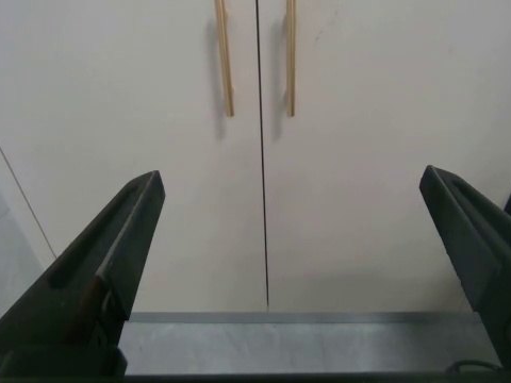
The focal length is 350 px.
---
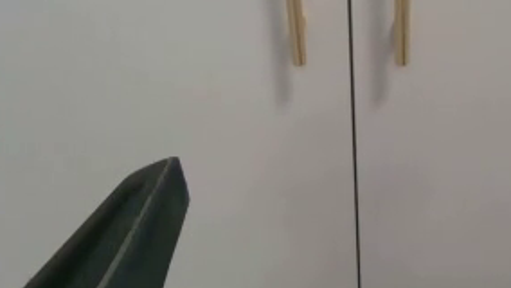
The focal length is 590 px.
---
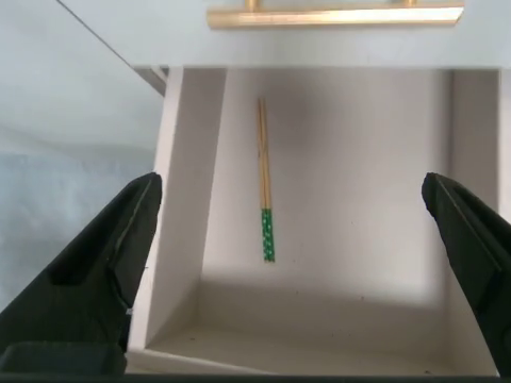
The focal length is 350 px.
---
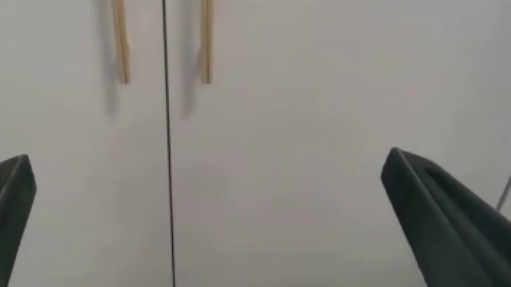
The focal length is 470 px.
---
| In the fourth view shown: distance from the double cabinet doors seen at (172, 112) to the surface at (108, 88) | 0.068 metres. |
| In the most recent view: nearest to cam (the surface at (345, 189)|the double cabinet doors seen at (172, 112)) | The double cabinet doors seen at (172, 112). |
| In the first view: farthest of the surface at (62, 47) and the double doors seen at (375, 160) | The double doors seen at (375, 160). |
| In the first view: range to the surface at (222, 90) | 0.448 metres. |
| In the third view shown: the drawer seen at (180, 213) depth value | 0.412 metres. |
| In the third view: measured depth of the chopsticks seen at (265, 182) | 0.496 metres. |
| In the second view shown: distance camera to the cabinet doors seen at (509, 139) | 0.469 metres. |
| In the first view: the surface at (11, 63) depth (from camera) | 0.442 metres. |
